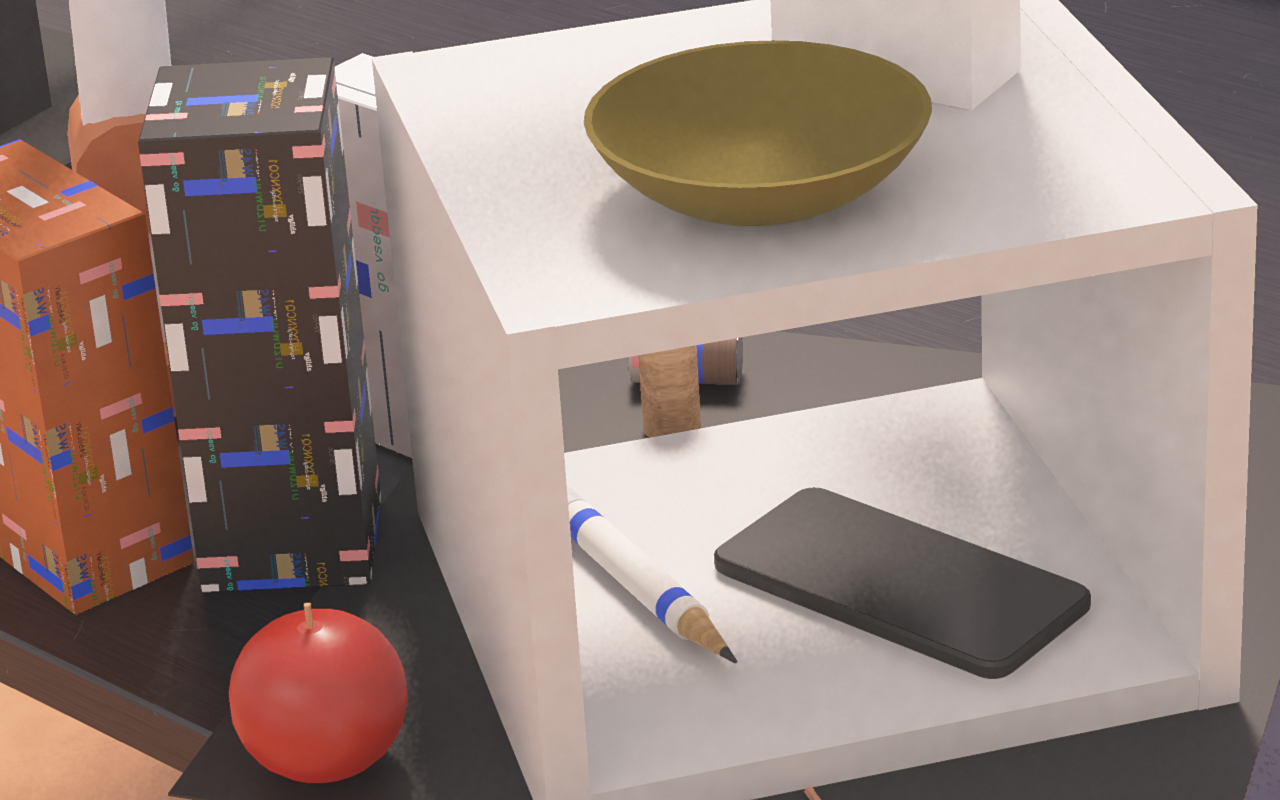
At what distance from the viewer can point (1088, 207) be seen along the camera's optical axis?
1240 millimetres

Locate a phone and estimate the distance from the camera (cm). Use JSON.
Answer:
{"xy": [904, 582], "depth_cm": 138.0}

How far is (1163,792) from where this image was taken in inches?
50.80

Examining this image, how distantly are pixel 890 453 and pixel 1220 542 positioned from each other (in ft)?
0.717

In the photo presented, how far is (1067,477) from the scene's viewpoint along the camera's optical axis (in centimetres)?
144.5

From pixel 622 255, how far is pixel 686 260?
2.4 centimetres

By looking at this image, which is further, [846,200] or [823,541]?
[823,541]

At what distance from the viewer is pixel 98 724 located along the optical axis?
141.2cm

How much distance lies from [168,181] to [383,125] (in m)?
0.093

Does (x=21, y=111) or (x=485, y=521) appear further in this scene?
(x=21, y=111)

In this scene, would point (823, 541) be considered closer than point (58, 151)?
Yes

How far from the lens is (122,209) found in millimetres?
1393

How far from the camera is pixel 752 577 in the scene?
1.394 m

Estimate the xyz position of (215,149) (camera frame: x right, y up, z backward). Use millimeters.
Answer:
(-166, 98, -1348)

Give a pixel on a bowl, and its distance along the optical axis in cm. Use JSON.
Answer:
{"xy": [758, 128], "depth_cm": 129.7}

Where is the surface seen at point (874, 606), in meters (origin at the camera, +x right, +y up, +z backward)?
(0.093, -0.082, -1.366)

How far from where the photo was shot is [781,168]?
1.273m

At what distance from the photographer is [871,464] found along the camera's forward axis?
1478 millimetres

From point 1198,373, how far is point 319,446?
0.368 meters
